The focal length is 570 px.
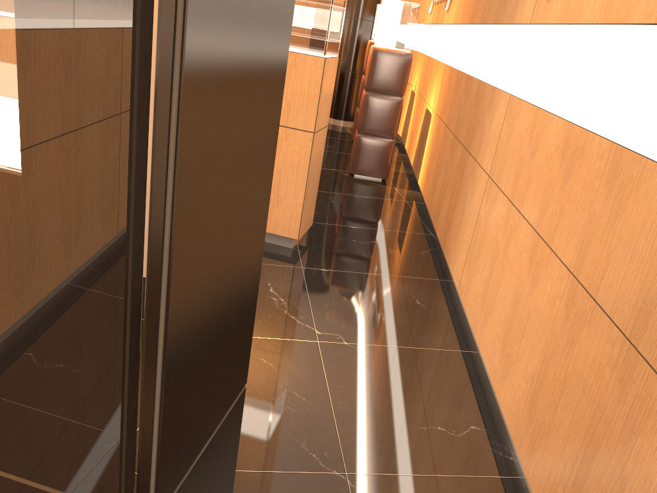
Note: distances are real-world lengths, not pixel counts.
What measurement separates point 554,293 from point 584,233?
0.31 meters

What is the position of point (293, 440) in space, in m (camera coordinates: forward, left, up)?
(2.46, 0.15, -0.84)

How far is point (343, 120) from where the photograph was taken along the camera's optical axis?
995cm

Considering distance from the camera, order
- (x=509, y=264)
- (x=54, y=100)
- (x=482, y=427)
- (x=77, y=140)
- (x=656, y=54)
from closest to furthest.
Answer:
(x=54, y=100), (x=77, y=140), (x=656, y=54), (x=482, y=427), (x=509, y=264)

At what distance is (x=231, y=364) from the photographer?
110 cm

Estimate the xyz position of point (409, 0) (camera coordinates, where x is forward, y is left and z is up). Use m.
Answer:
(9.50, -1.34, 4.11)

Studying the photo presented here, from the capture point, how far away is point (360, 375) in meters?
2.99

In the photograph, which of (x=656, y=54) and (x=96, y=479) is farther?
(x=656, y=54)

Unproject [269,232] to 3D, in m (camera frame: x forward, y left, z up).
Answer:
(4.40, 0.45, 0.11)

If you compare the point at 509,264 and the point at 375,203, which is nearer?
the point at 509,264

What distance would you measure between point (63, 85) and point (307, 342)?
2860 millimetres

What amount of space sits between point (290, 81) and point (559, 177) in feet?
6.99

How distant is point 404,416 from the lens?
8.97 ft

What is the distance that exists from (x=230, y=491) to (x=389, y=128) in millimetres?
5683

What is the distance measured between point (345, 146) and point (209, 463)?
7573 millimetres

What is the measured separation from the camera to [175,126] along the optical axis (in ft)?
2.17

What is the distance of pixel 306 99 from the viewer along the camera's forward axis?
13.1ft

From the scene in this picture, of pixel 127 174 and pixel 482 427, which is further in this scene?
pixel 482 427

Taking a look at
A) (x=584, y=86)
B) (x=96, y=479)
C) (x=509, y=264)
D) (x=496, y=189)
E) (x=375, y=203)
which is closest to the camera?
(x=96, y=479)

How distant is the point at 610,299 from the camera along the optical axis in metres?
1.90

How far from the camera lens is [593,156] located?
220 cm

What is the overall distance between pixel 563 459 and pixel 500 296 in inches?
43.5

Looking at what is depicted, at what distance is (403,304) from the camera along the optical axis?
12.7 feet
